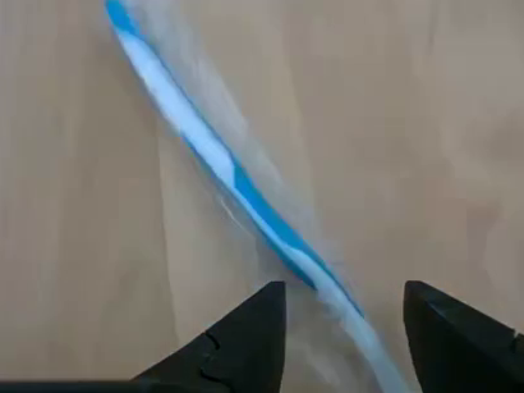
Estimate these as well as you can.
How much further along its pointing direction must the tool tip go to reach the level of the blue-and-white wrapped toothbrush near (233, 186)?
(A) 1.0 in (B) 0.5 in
(A) 1.0 in
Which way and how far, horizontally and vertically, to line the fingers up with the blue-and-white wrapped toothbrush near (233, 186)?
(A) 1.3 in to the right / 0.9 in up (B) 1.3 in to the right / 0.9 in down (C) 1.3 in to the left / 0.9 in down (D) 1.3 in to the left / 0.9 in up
(D) 1.3 in to the left / 0.9 in up
